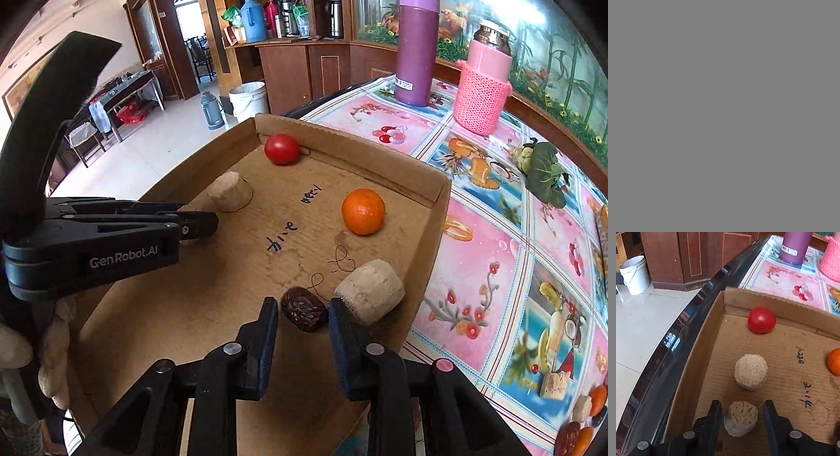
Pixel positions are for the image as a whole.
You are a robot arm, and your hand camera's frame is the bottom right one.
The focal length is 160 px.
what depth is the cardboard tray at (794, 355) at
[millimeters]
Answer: Approximately 173 millimeters
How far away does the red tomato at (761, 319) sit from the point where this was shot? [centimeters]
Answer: Approximately 16.6 centimeters
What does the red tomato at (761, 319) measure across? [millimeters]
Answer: Approximately 32 millimeters
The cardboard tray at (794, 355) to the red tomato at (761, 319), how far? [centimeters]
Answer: Approximately 5.5 centimeters
